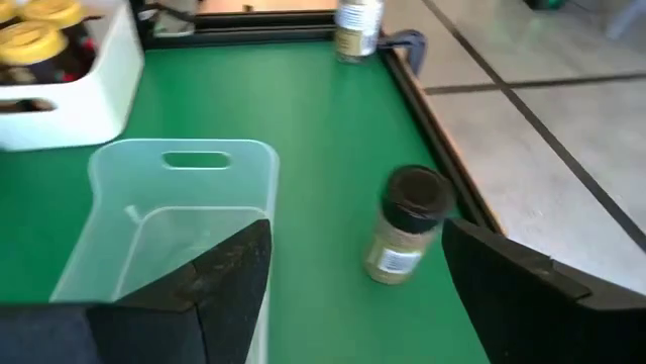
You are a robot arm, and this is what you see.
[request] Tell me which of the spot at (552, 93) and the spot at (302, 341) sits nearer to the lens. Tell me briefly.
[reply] Closer: the spot at (302, 341)
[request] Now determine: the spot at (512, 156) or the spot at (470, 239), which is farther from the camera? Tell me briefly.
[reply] The spot at (512, 156) is further away.
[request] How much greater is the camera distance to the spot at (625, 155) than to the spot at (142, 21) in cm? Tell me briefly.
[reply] The spot at (625, 155) is 116.0 cm farther back.
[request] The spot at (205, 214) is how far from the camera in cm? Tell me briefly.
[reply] Depth: 31.1 cm.
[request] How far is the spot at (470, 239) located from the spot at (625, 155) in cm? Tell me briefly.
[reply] 214.5 cm or so.
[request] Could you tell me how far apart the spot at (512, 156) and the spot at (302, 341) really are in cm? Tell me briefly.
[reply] That's roughly 165.2 cm.
